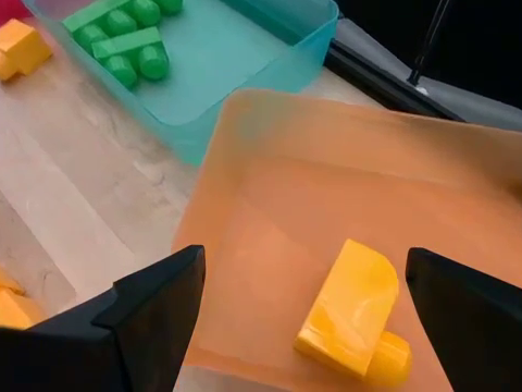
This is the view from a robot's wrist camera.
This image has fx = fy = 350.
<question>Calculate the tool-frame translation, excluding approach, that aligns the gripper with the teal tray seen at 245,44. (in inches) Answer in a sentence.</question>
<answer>You'd go 1.8 inches left and 3.0 inches up.</answer>
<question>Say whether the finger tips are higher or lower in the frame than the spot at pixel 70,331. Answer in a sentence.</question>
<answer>In the frame, the finger tips appear higher than the spot at pixel 70,331.</answer>
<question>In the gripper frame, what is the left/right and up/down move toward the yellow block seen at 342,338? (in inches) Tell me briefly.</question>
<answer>0.9 inches right and 2.9 inches down, roughly.</answer>
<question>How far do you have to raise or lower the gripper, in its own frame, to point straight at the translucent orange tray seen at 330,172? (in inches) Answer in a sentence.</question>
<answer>Shift 1.2 inches down.</answer>
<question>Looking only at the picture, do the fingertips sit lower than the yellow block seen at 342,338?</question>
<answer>No.</answer>
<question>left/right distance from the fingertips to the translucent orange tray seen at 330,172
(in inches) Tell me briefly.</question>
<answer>1.3 inches right.</answer>
